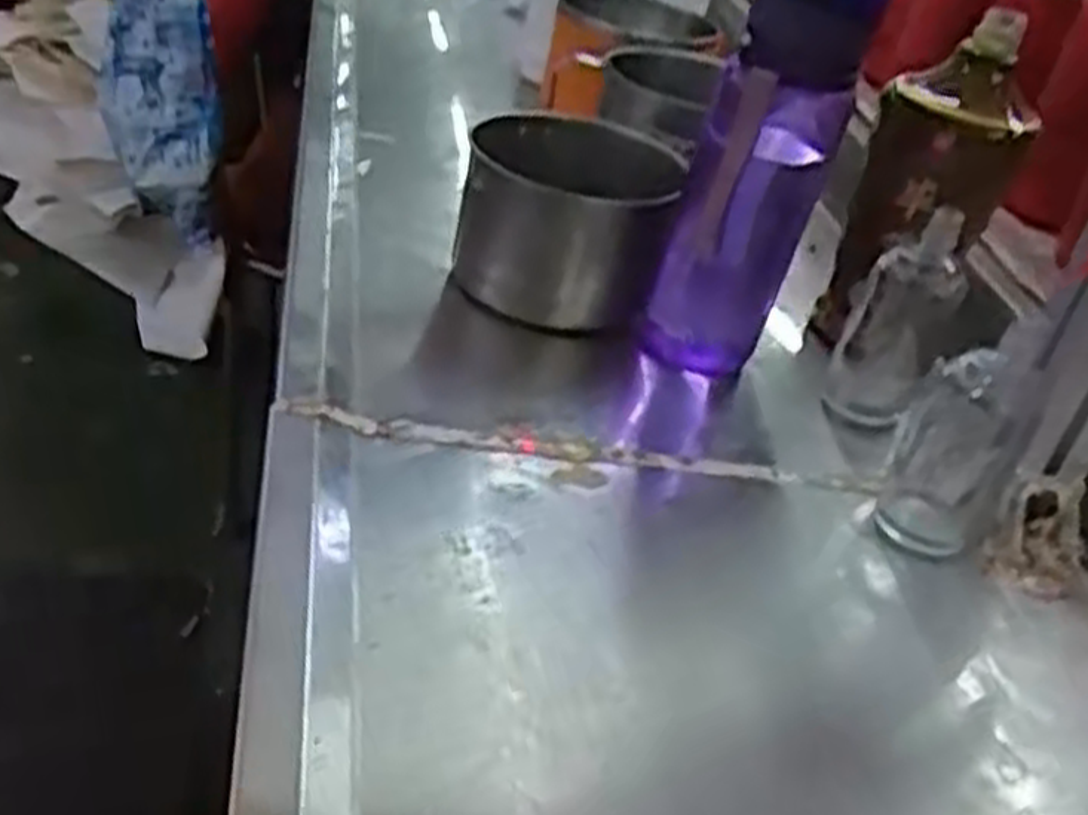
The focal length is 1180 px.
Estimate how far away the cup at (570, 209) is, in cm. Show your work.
Edges: (456, 222), (673, 222)
Actual size: about 13.9 cm
Apparent size = 673 - 456 = 217 px
Distance from the camera = focal length * actual size / apparent size = 1180 * 13.9 / 217 = 75.6 cm
